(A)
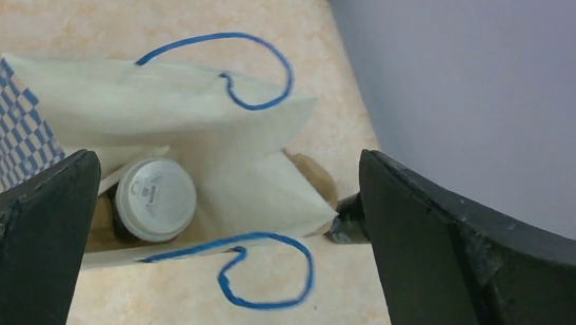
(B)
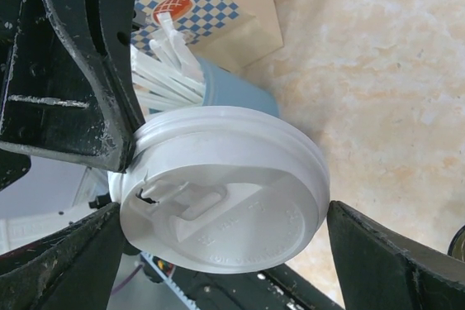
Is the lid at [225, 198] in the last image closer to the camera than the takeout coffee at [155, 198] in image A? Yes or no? yes
